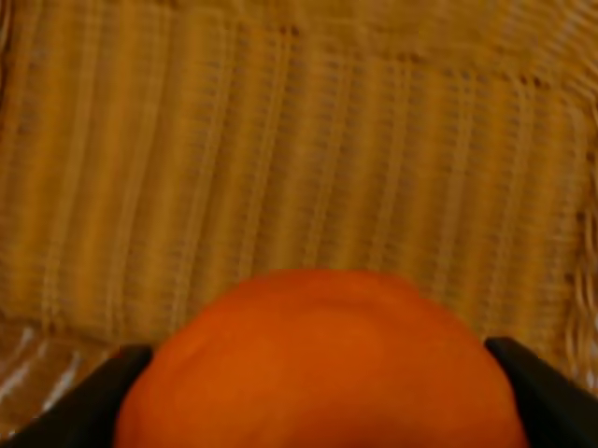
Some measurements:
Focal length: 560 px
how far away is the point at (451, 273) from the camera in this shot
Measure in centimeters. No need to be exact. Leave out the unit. 23
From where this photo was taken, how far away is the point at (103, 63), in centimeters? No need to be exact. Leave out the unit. 23
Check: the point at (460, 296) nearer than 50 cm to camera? yes
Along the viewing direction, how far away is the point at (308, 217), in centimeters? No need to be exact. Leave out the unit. 23
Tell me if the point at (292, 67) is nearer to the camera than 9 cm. no
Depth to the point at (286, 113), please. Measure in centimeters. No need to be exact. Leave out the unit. 23
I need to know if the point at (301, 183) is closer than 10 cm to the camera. no
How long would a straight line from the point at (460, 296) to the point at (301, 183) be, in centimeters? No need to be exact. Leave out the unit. 8
